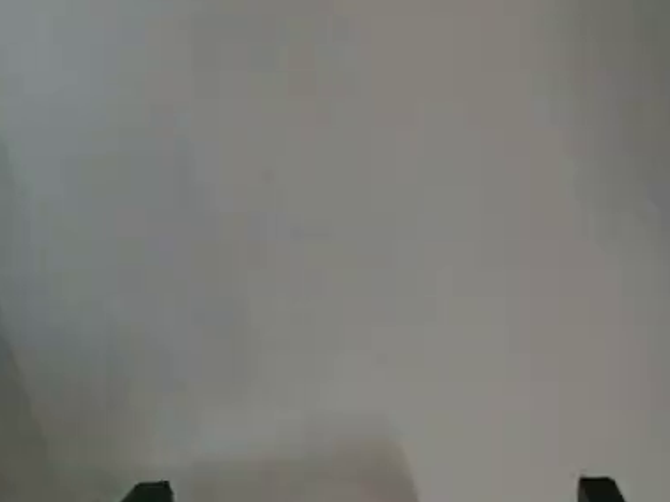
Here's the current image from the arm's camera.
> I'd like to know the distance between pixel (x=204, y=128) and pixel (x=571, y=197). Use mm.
Close to 171 mm.
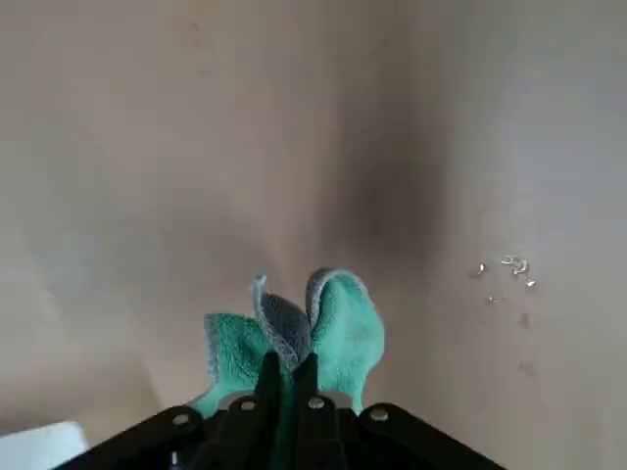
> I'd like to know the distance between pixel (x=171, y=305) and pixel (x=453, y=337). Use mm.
Close to 251 mm.
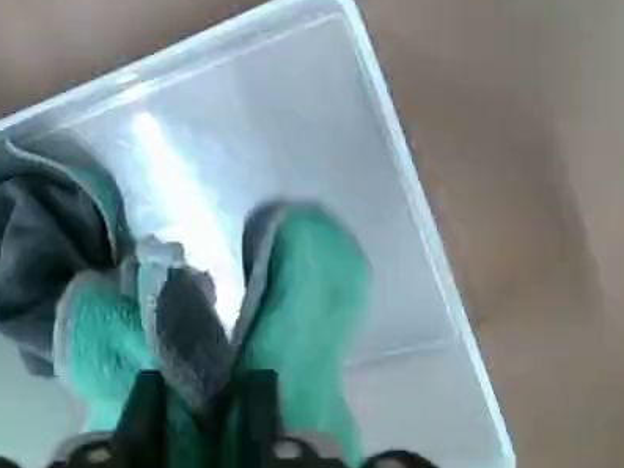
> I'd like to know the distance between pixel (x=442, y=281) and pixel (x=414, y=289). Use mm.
Close to 17 mm.
